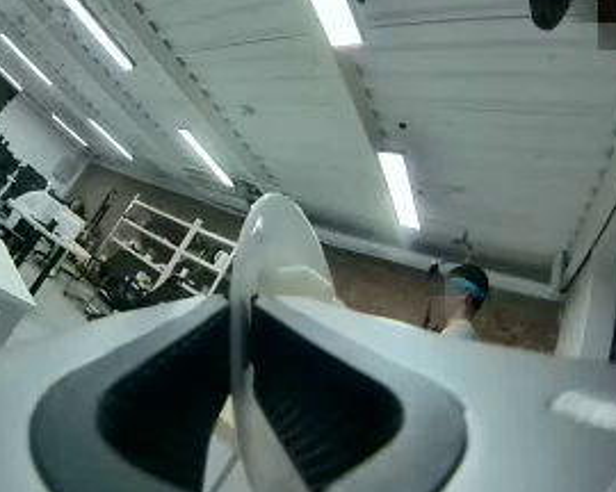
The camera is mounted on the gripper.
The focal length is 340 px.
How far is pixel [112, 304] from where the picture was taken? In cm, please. 333.4
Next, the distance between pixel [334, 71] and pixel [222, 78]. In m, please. 1.180
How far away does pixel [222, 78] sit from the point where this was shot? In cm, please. 241.9
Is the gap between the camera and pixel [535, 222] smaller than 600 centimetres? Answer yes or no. Yes.
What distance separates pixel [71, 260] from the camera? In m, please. 3.948
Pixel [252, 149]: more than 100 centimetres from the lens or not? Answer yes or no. Yes.
